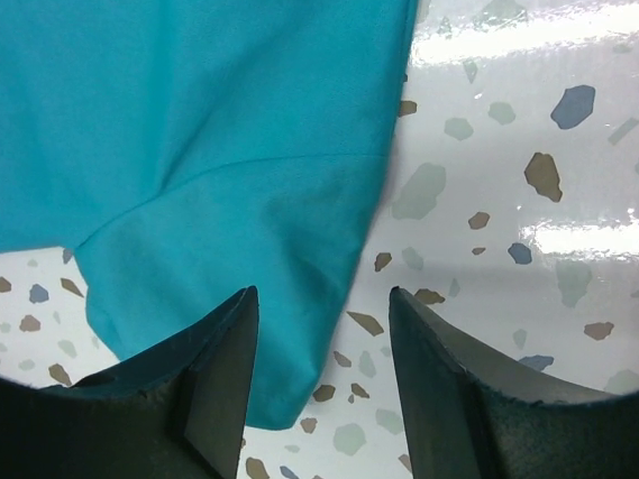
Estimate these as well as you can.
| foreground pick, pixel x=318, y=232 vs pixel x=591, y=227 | pixel x=591, y=227 |
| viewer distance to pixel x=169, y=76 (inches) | 7.9 |
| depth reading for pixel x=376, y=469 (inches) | 8.8 |
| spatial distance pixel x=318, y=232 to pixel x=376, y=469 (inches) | 5.0 |
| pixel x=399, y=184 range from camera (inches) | 7.2 |
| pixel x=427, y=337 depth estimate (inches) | 3.9 |
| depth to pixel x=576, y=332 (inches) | 6.8 |
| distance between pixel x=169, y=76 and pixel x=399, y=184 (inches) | 4.5 |
